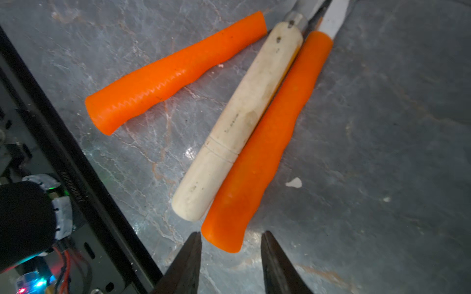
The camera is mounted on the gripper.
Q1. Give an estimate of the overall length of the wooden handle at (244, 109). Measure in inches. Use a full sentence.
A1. A ruler laid along the wooden handle at (244, 109) would read about 5.0 inches.

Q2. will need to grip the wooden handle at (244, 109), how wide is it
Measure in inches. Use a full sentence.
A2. Measured across, the wooden handle at (244, 109) comes to 0.8 inches.

